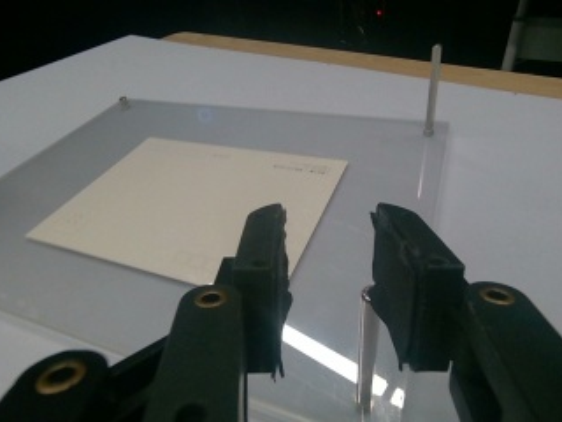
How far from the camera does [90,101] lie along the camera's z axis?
1.427 ft

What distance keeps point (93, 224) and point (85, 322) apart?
82 mm

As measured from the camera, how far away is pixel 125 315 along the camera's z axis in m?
0.200

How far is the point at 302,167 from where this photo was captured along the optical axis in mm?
284

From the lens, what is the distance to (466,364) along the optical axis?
0.217 ft

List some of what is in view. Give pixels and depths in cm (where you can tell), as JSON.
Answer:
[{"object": "pin", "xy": [432, 87]}, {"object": "plate", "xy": [381, 159], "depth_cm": 28.2}, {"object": "paper", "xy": [188, 199], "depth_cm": 27.1}]

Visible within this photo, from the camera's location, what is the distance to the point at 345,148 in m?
0.299

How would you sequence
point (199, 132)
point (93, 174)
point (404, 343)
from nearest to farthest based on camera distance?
point (404, 343), point (93, 174), point (199, 132)

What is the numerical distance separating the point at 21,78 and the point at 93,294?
1.490 feet

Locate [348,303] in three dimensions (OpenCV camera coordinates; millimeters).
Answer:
(34, 46, 189)

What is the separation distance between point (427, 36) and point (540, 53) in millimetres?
442

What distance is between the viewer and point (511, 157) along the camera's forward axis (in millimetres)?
266

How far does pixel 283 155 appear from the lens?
302 mm

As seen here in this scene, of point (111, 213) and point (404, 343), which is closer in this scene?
point (404, 343)

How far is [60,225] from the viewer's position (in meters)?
0.264

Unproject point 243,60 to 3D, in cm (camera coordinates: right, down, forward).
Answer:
(-4.7, -19.1, 48.7)

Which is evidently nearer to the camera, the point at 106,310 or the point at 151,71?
the point at 106,310

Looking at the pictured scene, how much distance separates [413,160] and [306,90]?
6.35 inches
